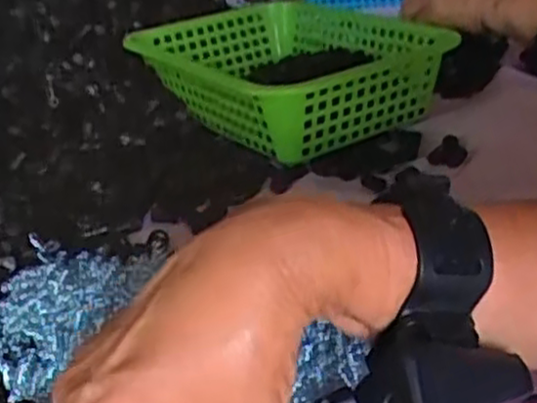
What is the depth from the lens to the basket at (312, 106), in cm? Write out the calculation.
Edge pixels: (124, 48), (432, 100)
Real span parallel to the image plane ≈ 31.7 cm
Span in the image = √((432 - 124)² + (100 - 48)²) = 312 px
Focal length ≈ 740 px
Distance from the camera = focal length · real span / span in the image = 740 · 31.7 / 312 = 75.2 cm
